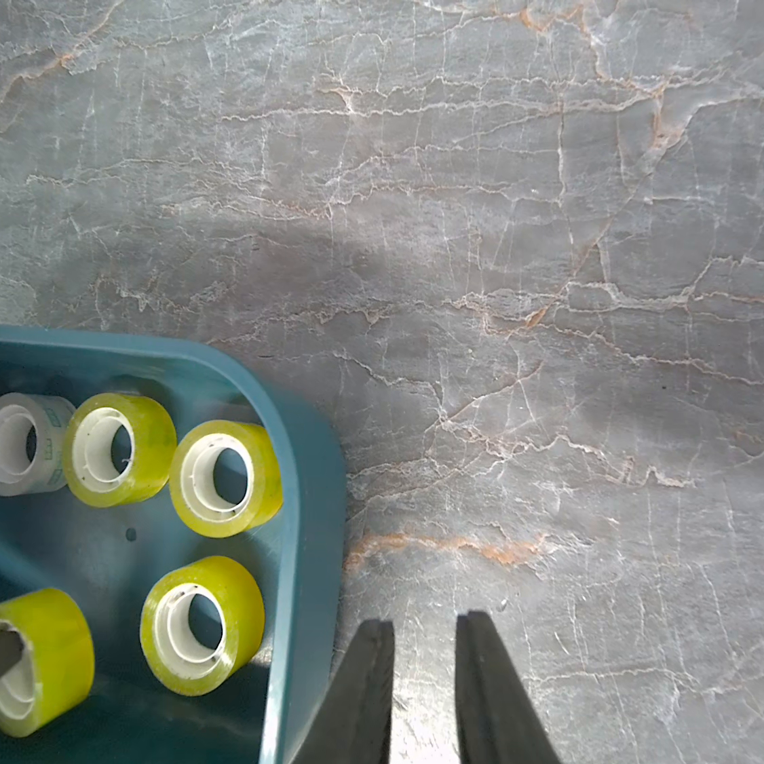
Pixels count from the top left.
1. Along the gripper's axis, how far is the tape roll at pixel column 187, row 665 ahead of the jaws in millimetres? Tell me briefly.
Roughly 63 mm ahead of the tips.
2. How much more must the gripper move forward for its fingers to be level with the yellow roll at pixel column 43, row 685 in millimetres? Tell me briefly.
That'd be 47 mm.
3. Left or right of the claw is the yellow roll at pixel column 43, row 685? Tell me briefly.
Left for the yellow roll at pixel column 43, row 685.
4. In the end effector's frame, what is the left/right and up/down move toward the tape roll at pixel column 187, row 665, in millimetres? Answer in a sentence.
It's 102 mm left and 95 mm down in the gripper's frame.
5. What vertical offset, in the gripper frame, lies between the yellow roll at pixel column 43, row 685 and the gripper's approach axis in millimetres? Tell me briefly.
Around 84 mm down, I think.
